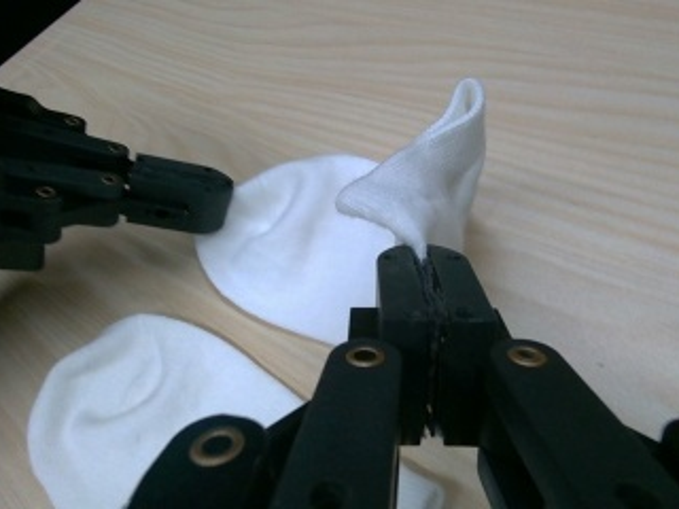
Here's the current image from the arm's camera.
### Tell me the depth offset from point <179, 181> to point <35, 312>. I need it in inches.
1.7

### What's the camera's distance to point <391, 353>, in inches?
2.8

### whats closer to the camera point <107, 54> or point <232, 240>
point <232, 240>

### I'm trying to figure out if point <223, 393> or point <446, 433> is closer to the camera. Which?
point <446, 433>

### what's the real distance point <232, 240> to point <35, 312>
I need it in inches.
4.3

